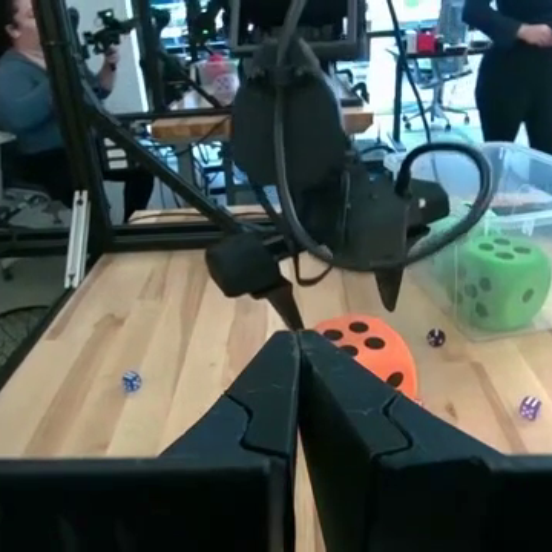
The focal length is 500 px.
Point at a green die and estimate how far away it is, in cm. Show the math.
Pixel: (502, 285)
Edge pixels: (455, 279), (550, 287)
Size in the image = sqrt((550 - 455)^2 + (287 - 279)^2) = 95 px
Actual size ≈ 9.2 cm
Depth = focal length * actual size / size in the image = 500 * 9.2 / 95 = 48.4 cm
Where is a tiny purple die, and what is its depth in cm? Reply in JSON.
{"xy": [529, 407], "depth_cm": 42.8}
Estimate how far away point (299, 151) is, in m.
0.273
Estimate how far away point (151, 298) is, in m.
0.670
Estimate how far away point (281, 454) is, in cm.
5.9
